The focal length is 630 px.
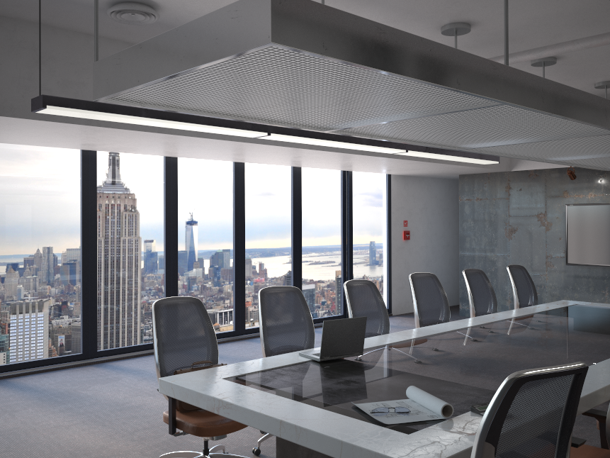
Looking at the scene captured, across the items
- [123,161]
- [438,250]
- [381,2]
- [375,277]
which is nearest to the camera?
[381,2]

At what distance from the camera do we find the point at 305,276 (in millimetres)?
10058

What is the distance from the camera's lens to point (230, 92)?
10.0 feet

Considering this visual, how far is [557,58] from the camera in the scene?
21.3 feet

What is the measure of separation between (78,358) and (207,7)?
459cm

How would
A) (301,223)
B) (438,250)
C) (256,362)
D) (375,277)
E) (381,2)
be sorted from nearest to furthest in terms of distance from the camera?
(256,362), (381,2), (301,223), (375,277), (438,250)

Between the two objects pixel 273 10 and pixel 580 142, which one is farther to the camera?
pixel 580 142

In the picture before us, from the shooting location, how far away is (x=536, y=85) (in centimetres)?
351

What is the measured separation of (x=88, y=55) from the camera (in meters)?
5.47

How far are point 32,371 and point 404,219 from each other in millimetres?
7036

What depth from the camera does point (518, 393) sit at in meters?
2.33

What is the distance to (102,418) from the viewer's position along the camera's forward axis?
212 inches

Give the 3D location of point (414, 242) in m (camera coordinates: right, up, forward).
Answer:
(2.07, -0.25, 11.92)

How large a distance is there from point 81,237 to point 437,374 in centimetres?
506

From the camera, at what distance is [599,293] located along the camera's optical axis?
381 inches

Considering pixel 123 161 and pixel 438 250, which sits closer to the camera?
pixel 123 161

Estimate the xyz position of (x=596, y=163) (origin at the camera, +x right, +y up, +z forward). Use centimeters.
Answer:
(318, 72, 694)

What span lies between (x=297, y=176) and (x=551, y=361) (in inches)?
243

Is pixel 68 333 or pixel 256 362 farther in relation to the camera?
pixel 68 333

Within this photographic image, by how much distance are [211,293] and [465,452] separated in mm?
6498

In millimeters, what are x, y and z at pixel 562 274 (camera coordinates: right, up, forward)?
(4071, -722, 10083)

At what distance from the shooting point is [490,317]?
6.19m

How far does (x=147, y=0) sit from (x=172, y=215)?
401 cm
